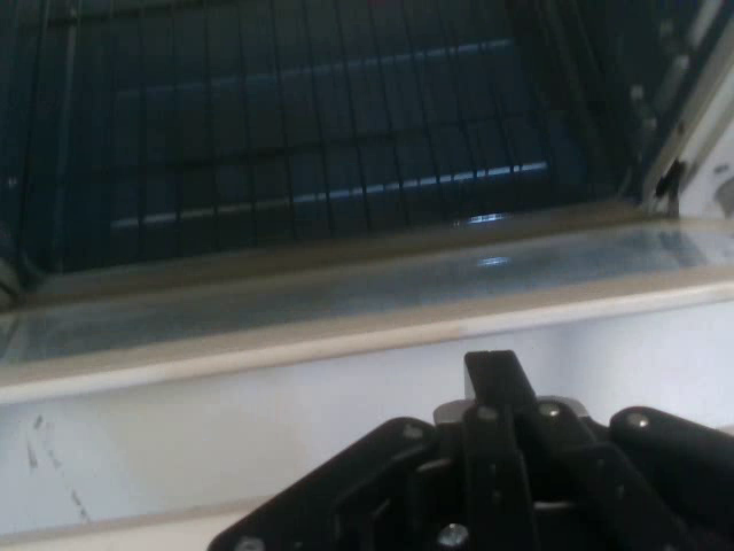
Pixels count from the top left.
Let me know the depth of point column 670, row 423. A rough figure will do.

The distance between the lens and point column 670, row 423 is 13 cm.

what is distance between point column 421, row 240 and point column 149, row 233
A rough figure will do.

From point column 421, row 240 to point column 149, row 233 it is 18 cm.

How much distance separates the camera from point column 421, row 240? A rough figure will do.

Along the camera's viewing axis, point column 421, row 240 is 43 cm out.

